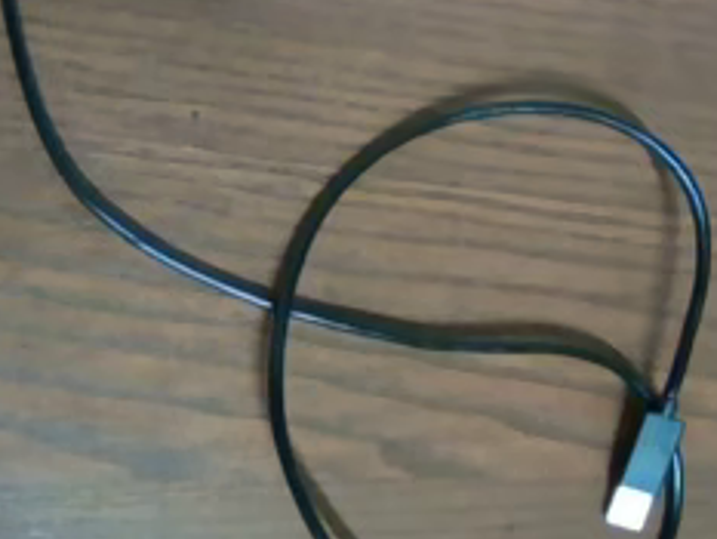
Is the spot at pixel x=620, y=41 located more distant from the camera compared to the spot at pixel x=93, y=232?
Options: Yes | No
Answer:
Yes
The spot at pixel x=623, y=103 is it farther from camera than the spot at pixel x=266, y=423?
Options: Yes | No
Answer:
Yes
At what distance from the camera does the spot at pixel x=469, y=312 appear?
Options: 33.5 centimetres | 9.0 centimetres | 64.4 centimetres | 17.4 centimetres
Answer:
33.5 centimetres
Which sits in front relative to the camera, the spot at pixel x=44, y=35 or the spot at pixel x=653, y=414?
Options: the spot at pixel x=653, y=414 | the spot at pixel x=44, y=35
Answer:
the spot at pixel x=44, y=35
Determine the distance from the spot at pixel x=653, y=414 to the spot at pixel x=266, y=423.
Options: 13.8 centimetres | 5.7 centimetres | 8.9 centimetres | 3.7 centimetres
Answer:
13.8 centimetres
